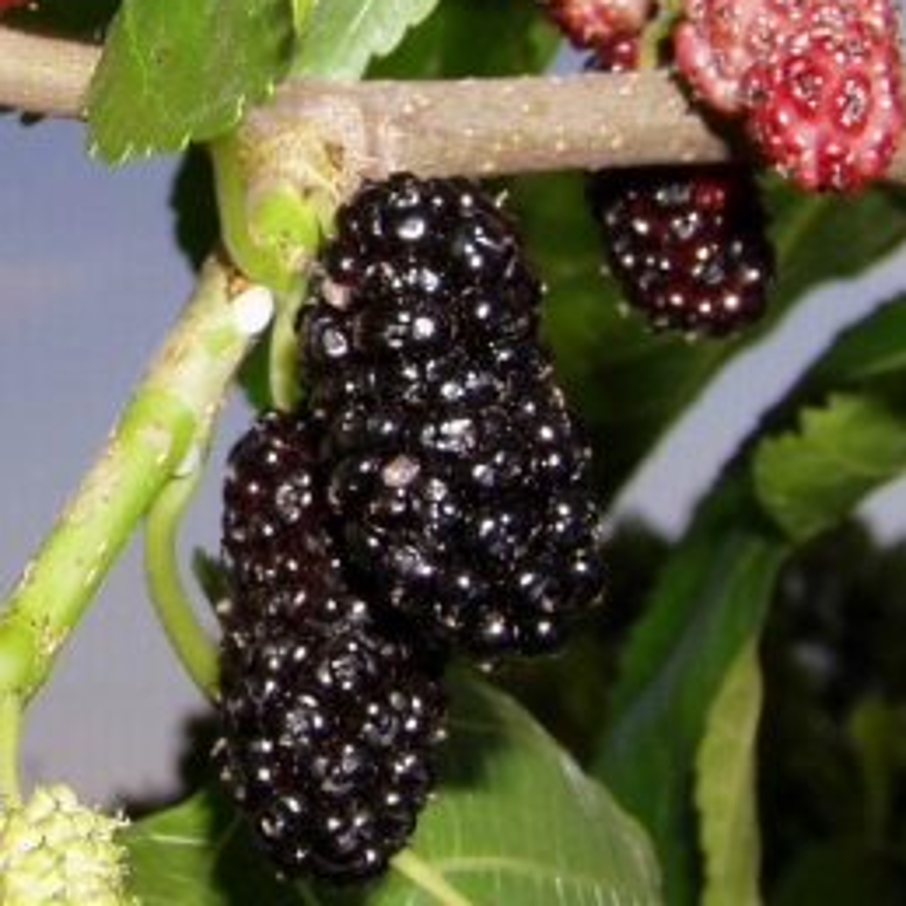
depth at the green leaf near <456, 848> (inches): 7.5
